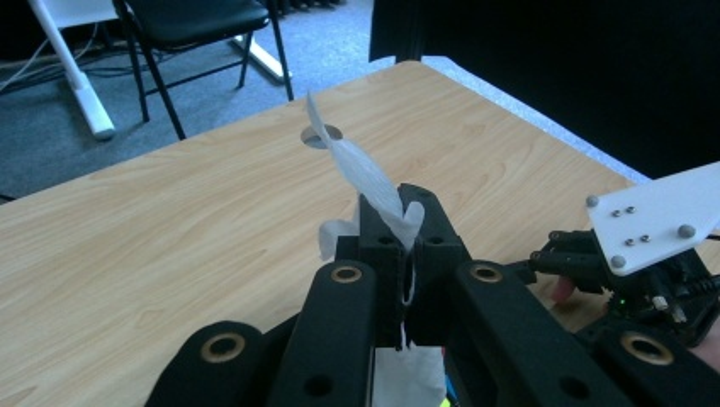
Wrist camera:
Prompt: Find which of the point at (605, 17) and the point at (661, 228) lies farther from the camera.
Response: point at (605, 17)

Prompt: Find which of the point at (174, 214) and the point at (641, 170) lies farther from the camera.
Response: point at (641, 170)

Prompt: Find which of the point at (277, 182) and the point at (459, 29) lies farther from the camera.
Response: point at (459, 29)

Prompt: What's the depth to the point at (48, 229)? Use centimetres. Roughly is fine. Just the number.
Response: 33

